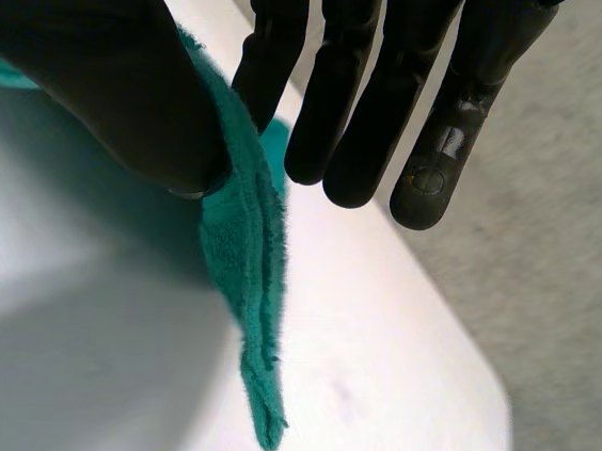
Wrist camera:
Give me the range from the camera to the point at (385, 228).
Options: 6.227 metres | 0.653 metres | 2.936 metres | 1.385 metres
0.653 metres
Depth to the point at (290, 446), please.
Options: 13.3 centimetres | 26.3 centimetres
26.3 centimetres
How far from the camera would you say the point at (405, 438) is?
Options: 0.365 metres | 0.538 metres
0.365 metres
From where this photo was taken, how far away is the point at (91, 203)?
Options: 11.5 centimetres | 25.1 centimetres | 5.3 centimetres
25.1 centimetres
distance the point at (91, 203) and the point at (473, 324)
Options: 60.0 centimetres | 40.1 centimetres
60.0 centimetres
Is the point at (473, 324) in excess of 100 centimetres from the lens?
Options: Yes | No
No
